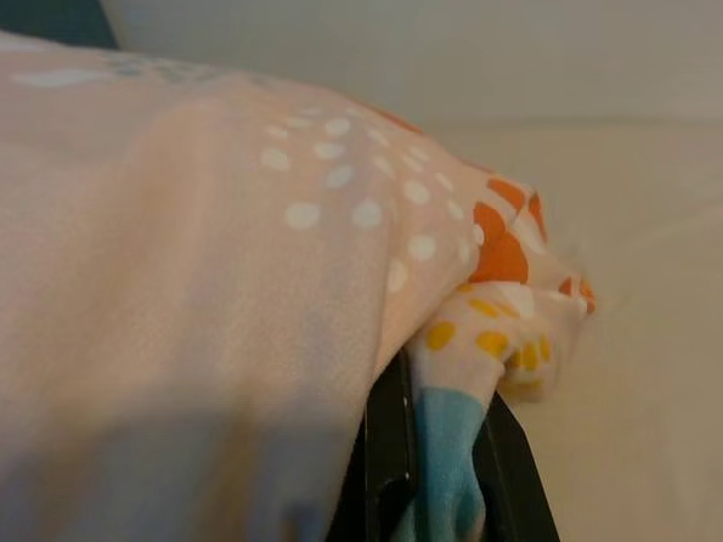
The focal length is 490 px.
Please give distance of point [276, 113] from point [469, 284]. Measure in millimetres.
It's about 56 mm.

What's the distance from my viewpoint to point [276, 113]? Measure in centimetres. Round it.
About 11 cm from the camera.

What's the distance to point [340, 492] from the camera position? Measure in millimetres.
65 mm from the camera.

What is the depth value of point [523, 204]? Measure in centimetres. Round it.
That's 14 cm.

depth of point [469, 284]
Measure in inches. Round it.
The depth is 4 in.

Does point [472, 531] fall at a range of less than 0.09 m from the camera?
Yes

